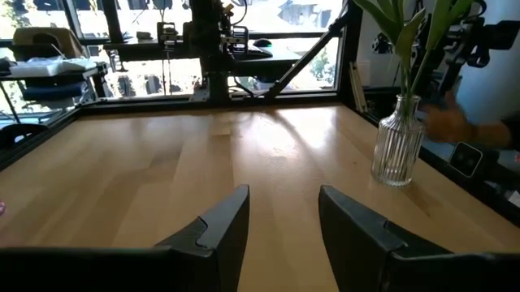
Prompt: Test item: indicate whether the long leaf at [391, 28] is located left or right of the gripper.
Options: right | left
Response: right

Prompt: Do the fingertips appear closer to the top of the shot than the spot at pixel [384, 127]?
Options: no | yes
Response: no

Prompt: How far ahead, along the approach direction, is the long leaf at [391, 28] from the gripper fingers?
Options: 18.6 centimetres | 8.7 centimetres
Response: 18.6 centimetres

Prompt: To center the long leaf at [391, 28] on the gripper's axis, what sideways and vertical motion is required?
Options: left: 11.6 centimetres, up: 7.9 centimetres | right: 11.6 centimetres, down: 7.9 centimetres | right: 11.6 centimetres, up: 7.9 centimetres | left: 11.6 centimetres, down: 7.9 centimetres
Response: right: 11.6 centimetres, up: 7.9 centimetres

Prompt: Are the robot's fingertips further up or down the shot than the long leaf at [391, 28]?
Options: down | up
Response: down

